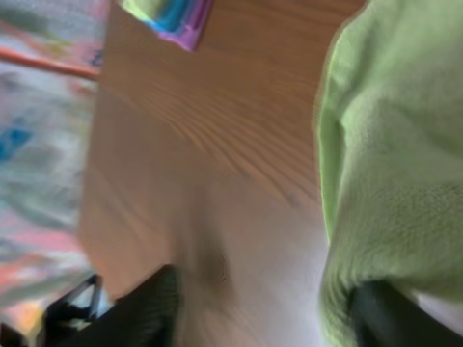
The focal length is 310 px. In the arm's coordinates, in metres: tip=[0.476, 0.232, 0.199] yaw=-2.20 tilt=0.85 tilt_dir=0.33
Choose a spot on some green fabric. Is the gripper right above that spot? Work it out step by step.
Green fabric: at (446, 106)
Spot straight below the gripper: (437, 220)
Gap right in the picture: about 0.010 m
Gap up in the picture: about 0.085 m
Picture right, in the arm's axes = (cos(yaw), sin(yaw)) = (cos(-2.20), sin(-2.20)) = (-0.589, -0.808)
Picture up, in the arm's axes = (-sin(yaw), cos(yaw)) = (0.808, -0.589)
Move = gap right * picture right + gap up * picture up = 0.010 * (-0.589, -0.808) + 0.085 * (0.808, -0.589) = (0.063, -0.058) m
New position = tip + move = (0.476, 0.232) + (0.063, -0.058) = (0.539, 0.174) m
Length of the move = sqrt(0.063^2 + (-0.058)^2) = 0.086 m
Lined up (within 0.02 m)? 0.086 >= 0.02, so no
